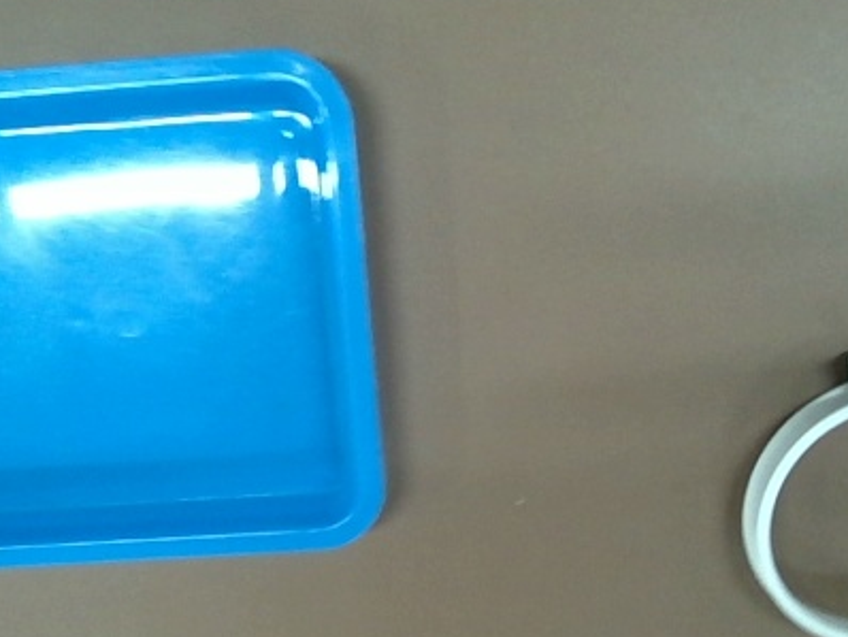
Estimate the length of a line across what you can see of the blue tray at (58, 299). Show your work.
Physical size ≈ 26.4 cm
Edges: (38, 68), (78, 561)
Size in the image = √((78 - 38)² + (561 - 68)²) = 495 px
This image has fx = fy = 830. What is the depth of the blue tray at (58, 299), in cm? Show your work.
Depth = focal length × physical size / size in the image = 830 × 26.4 / 495 = 44.3 cm
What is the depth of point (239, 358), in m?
0.470
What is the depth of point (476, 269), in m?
0.457
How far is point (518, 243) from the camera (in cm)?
45.4
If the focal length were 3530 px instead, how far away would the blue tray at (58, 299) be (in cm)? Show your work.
Depth = focal length × physical size / size in the image = 3530 × 26.4 / 495 = 188.3 cm
